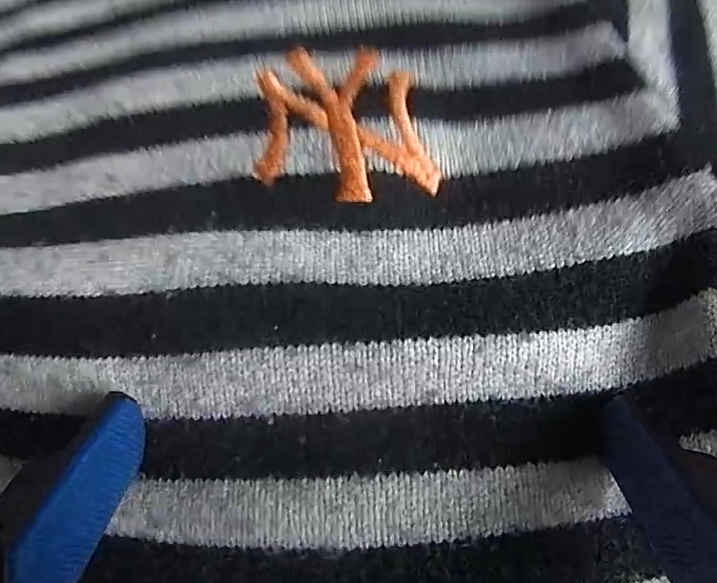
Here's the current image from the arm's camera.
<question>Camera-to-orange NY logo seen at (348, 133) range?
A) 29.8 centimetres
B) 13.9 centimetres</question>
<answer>B</answer>
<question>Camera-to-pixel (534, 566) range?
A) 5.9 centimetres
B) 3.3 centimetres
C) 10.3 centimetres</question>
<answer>C</answer>
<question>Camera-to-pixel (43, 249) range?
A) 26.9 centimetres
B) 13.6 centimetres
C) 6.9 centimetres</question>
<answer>B</answer>
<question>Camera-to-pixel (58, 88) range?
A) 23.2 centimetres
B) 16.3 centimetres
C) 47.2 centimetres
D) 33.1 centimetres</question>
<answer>B</answer>
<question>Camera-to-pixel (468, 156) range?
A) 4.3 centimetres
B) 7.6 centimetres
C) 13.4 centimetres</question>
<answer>C</answer>
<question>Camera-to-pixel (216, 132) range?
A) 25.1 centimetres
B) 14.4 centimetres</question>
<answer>B</answer>
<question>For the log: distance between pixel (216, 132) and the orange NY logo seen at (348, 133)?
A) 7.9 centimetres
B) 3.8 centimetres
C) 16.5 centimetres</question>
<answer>B</answer>
